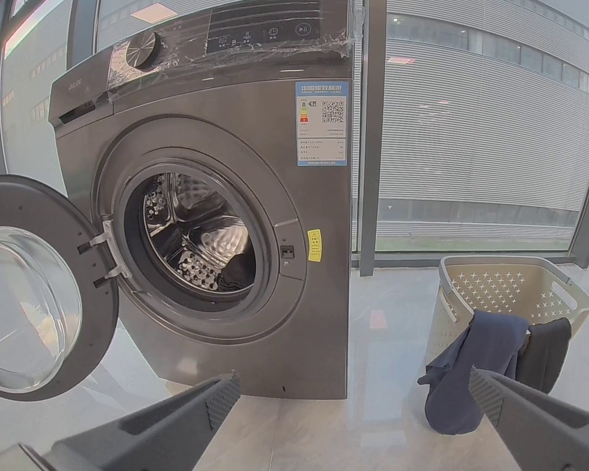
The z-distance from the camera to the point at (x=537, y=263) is 48 centimetres.
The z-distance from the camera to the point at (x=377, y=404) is 54 centimetres.
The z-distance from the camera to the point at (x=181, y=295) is 53 centimetres.
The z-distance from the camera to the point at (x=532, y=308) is 49 centimetres.
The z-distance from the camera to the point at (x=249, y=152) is 34 centimetres.
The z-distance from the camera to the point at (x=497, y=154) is 91 centimetres.
